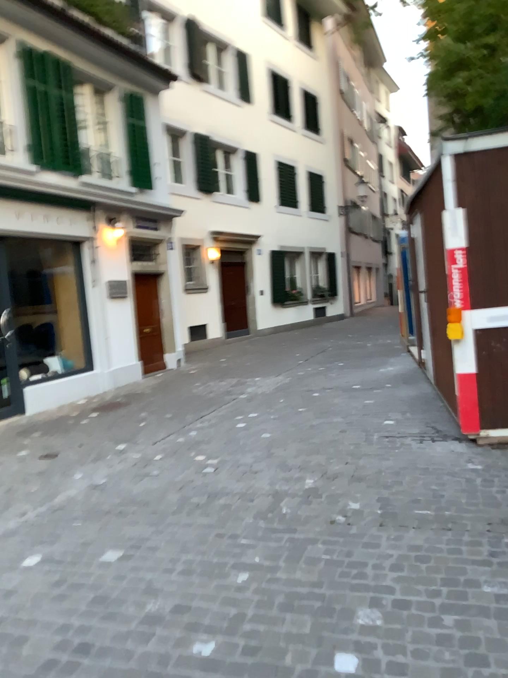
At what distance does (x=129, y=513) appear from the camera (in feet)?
12.4

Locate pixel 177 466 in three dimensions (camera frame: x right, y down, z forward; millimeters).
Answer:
(-635, 1129, 4719)

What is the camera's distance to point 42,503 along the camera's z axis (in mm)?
4172

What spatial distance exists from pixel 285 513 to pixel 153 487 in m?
1.22

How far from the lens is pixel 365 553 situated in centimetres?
288

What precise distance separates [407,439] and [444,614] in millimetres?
2544

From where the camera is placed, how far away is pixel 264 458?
4711 mm

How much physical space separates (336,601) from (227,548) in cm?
81

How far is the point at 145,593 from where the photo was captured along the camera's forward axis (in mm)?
2734

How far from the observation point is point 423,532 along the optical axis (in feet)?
9.99

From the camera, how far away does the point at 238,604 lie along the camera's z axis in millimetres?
2553

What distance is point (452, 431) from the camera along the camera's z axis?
483cm

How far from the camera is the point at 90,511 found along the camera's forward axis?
3906 mm

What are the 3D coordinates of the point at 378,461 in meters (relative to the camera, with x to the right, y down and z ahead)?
(0.96, 0.99, 4.31)

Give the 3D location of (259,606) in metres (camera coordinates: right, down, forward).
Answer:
(0.03, 1.23, 2.51)
